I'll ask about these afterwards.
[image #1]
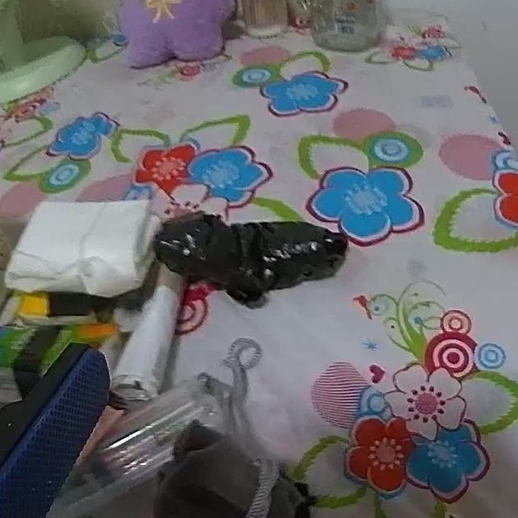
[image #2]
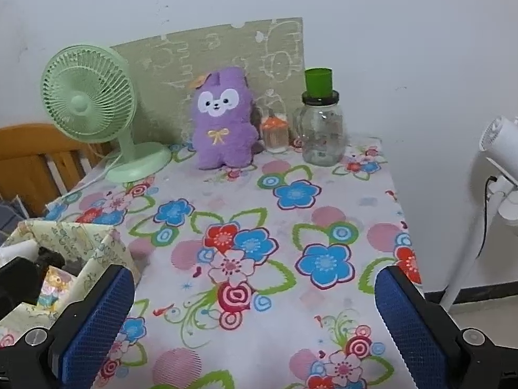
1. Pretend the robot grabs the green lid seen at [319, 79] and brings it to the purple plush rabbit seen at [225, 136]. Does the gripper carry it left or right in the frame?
left
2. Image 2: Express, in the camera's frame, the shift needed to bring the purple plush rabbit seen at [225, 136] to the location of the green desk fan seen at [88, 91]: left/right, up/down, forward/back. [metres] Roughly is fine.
left: 0.26, up: 0.08, back: 0.11
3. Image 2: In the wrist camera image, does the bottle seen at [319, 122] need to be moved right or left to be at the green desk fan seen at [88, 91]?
left
